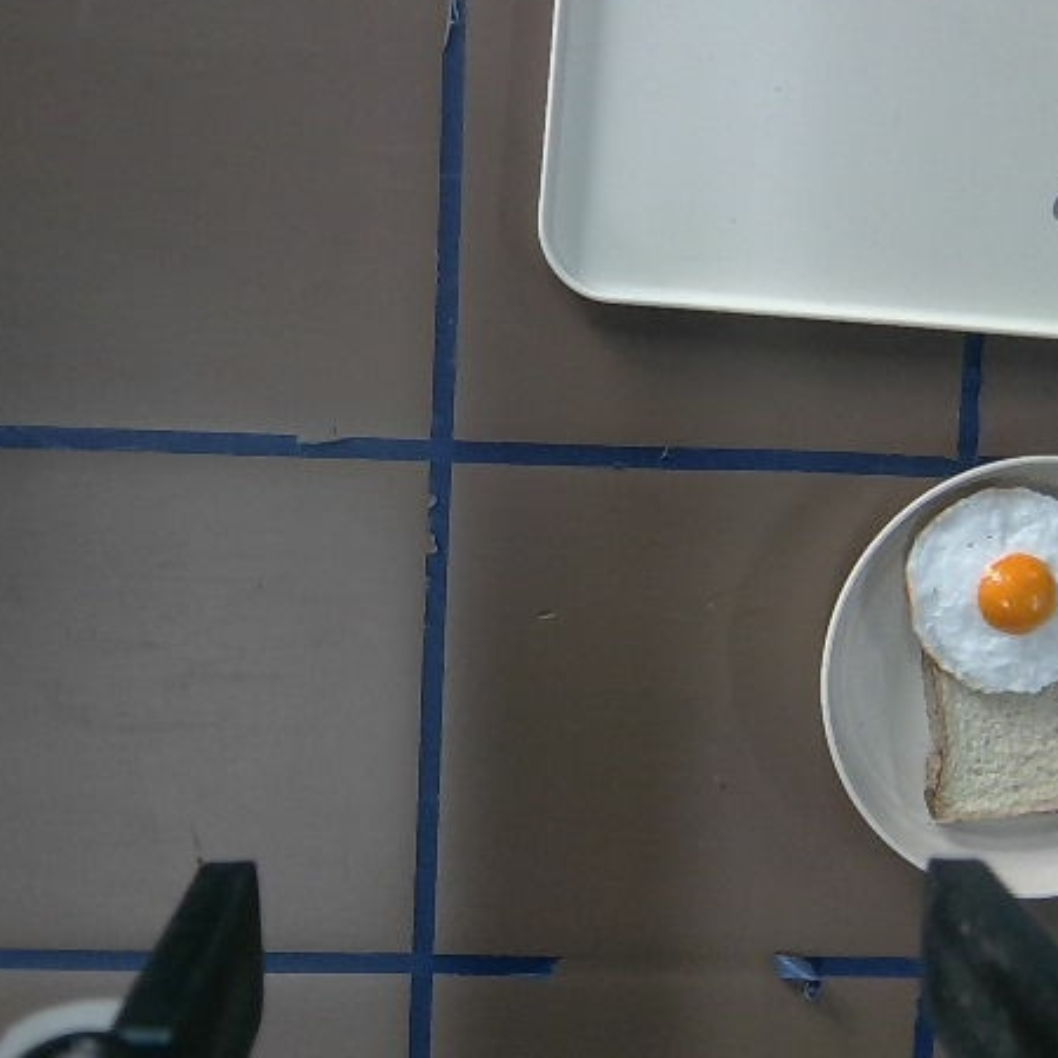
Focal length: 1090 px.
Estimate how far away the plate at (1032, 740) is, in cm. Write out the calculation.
True size ~ 20.0 cm
Edges: (1032, 457), (1032, 896)
Apparent size = 896 - 457 = 439 px
Distance = focal length * true size / apparent size = 1090 * 20.0 / 439 = 49.7 cm
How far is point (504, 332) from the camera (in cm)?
48.7
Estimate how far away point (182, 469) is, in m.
0.486
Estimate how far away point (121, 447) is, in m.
0.485
